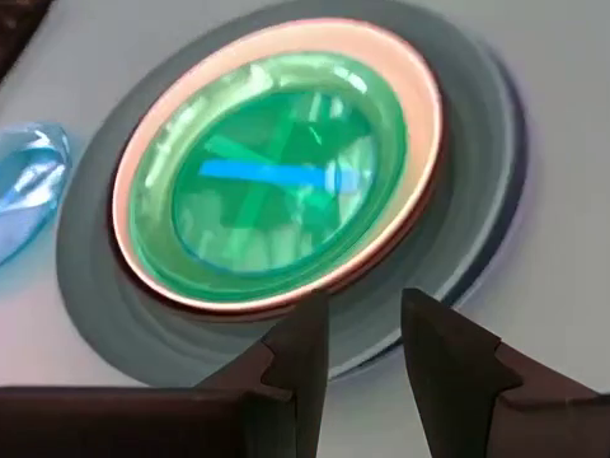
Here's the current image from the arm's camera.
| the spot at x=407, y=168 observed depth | 7.5 inches |
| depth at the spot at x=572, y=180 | 7.6 inches |
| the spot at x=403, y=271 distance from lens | 6.6 inches |
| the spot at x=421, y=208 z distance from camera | 6.8 inches |
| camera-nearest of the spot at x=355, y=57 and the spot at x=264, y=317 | the spot at x=264, y=317 |
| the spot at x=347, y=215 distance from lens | 7.7 inches |
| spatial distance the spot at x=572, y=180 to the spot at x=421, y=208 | 3.3 inches |
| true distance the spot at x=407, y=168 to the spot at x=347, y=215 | 1.4 inches |
